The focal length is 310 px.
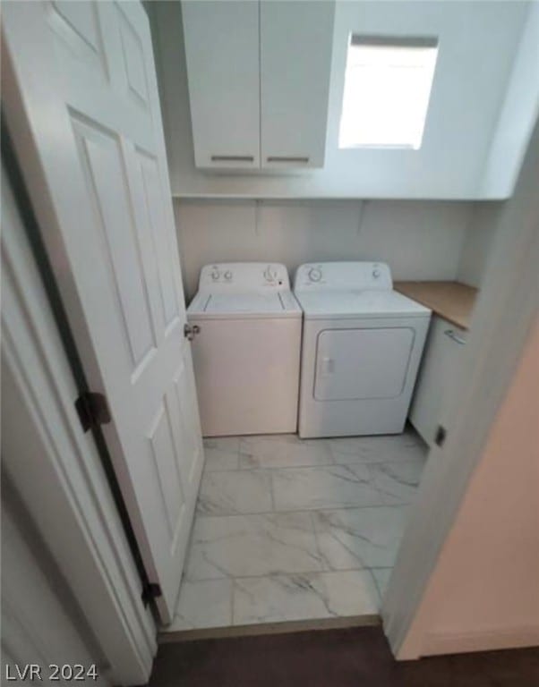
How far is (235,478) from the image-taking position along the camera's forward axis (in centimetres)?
186

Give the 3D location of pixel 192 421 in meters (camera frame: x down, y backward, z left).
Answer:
(0.41, -1.63, 0.40)

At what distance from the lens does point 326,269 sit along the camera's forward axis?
7.37 ft

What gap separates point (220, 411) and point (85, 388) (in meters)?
1.41

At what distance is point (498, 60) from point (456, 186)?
2.35ft

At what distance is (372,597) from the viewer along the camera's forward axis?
1.30 m

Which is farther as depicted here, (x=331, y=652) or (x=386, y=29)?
(x=386, y=29)

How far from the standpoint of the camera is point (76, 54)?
2.12ft

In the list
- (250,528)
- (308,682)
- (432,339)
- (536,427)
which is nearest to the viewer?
(536,427)

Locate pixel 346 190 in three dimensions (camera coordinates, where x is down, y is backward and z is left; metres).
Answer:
(-1.06, -2.14, -0.53)

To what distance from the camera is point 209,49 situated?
5.09ft

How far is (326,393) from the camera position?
199cm

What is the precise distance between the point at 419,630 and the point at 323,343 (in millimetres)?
1269

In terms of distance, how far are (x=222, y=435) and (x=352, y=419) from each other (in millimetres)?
902

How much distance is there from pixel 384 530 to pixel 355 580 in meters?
0.31

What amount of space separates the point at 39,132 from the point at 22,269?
0.23 m

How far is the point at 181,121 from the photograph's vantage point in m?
1.97

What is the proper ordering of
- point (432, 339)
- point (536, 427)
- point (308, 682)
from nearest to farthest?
point (536, 427) → point (308, 682) → point (432, 339)

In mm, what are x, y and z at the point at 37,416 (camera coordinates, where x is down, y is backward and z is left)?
(133, -563, 424)

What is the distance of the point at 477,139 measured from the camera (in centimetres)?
208

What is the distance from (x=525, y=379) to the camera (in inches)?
23.9

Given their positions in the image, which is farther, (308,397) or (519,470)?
(308,397)

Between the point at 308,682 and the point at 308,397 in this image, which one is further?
the point at 308,397
